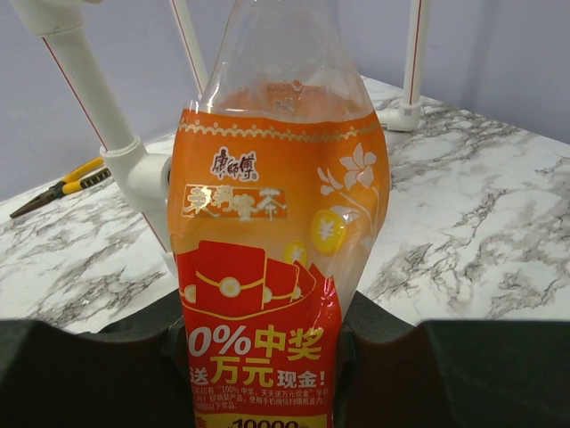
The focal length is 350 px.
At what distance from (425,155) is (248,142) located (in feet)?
1.638

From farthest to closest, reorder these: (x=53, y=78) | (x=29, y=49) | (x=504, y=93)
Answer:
(x=504, y=93)
(x=53, y=78)
(x=29, y=49)

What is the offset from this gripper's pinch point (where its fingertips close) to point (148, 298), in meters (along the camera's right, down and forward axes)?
(-0.148, 0.070, 0.236)

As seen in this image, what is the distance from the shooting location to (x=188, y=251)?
71 mm

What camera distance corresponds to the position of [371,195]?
85 mm

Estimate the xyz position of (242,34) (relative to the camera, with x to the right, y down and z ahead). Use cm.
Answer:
(-1.2, -4.7, 8.9)

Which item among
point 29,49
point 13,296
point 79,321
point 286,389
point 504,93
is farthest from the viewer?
point 504,93

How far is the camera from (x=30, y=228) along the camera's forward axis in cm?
50.9

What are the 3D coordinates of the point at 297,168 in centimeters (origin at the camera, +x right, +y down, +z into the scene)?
(0.2, -1.1, 7.7)

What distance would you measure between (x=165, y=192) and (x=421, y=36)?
1.328 feet

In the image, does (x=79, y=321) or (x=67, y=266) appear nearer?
(x=79, y=321)

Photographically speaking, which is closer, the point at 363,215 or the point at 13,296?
the point at 363,215

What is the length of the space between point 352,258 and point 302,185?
2.0 cm

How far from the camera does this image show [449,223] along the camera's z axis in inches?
16.30

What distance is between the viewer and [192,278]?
0.238 feet

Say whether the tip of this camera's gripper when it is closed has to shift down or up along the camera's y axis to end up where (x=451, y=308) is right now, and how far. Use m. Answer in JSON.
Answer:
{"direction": "down", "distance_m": 0.067}

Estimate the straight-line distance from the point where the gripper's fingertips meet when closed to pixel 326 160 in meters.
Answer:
0.075

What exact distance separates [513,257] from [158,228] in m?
0.366

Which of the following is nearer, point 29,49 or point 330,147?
point 330,147

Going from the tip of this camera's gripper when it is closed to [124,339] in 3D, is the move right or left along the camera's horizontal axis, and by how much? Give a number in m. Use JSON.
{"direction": "left", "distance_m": 0.023}

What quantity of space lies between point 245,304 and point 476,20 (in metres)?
0.677

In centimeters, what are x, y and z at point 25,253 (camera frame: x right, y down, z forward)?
(-35.6, 4.8, 46.8)

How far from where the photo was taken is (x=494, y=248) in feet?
1.242

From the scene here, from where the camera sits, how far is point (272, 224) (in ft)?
0.237

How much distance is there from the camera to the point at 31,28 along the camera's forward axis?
20.9 centimetres

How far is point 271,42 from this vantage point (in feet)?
0.290

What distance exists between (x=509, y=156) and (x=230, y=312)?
0.545 metres
